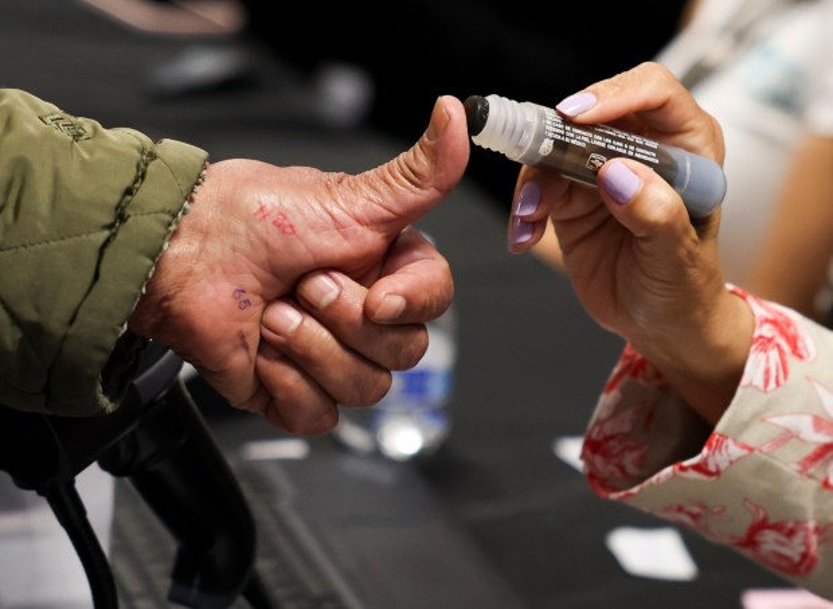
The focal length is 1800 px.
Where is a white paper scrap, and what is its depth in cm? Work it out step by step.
Pixel: (652, 553)
Edge pixels: (607, 538), (696, 567)
Size in pixels = sqrt((696 - 607)^2 + (567 - 538)^2) = 94 px
Real size ≈ 4.9 cm
Depth = focal length * real size / size in pixels = 1800 * 4.9 / 94 = 93.8 cm
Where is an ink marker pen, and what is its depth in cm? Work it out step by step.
Pixel: (589, 149)
Edge pixels: (468, 114), (723, 187)
Size in pixels = sqrt((723 - 468)^2 + (187 - 114)^2) = 265 px
Real size ≈ 10.6 cm
Depth = focal length * real size / size in pixels = 1800 * 10.6 / 265 = 72.0 cm
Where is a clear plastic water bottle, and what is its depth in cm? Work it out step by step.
Pixel: (409, 403)
Edge pixels: (370, 453), (456, 319)
Size in pixels = sqrt((456 - 370)^2 + (453 - 319)^2) = 159 px
Real size ≈ 9.4 cm
Depth = focal length * real size / size in pixels = 1800 * 9.4 / 159 = 106.4 cm
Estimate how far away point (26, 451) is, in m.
0.697
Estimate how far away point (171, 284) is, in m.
0.711
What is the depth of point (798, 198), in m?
1.183
